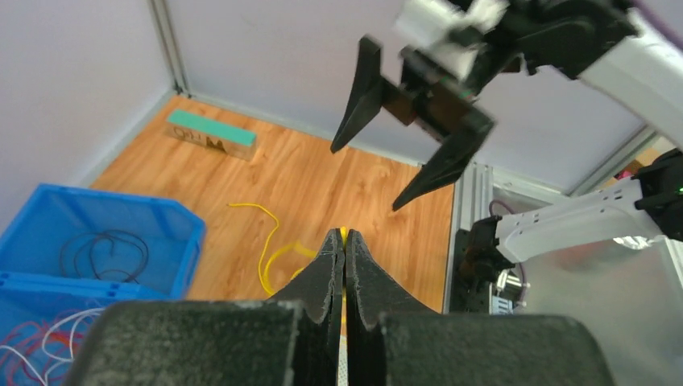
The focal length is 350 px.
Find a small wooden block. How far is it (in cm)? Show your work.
Position in the image: (195, 129)
Endpoints: (167, 120), (255, 148)
Span in the image = √((255 − 167)² + (148 − 120)²) = 92 px
Actual span ≈ 19.5 cm
Depth = focal length × actual span ÷ span in the image = 350 × 19.5 ÷ 92 = 74.2 cm
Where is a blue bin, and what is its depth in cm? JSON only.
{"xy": [84, 233], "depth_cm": 59.9}
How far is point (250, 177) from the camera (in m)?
0.736
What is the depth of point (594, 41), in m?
0.280
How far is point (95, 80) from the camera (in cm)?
64.5
